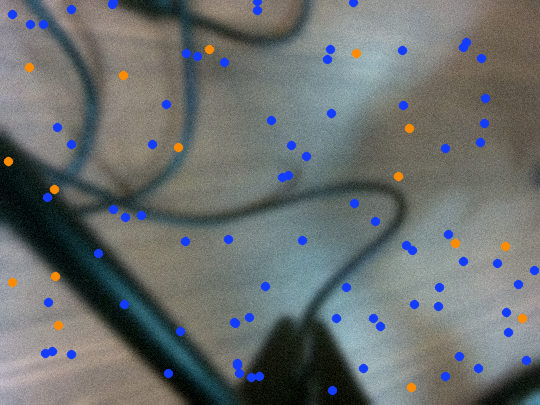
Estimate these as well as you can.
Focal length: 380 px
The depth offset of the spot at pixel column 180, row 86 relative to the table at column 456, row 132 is -3.5 inches.
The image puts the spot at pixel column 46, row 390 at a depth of 7.2 inches.
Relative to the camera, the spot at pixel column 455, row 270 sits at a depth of 12.1 inches.
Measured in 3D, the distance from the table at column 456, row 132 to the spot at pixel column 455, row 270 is 4.8 inches.
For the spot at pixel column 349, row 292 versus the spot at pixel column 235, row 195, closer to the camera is the spot at pixel column 235, row 195.
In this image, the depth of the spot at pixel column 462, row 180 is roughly 10.8 inches.
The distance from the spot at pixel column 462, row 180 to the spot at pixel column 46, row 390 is 11.2 inches.
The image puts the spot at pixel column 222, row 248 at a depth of 7.9 inches.
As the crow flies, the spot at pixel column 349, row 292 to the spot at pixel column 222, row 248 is 4.1 inches.
